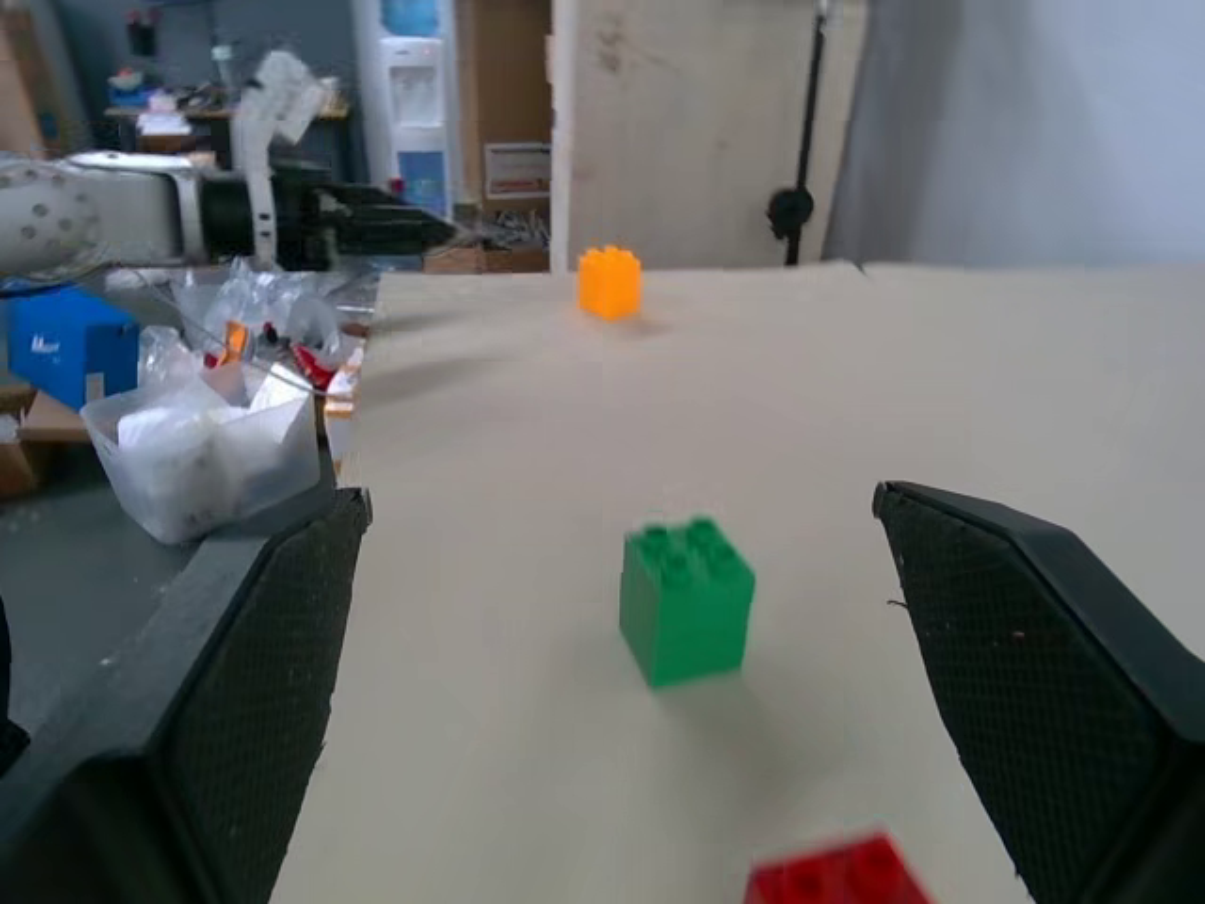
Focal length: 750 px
Side to side, the width of the green cube seen at (x=688, y=599) is about 2in.
The image puts the red cube seen at (x=838, y=874) at a depth of 6in.
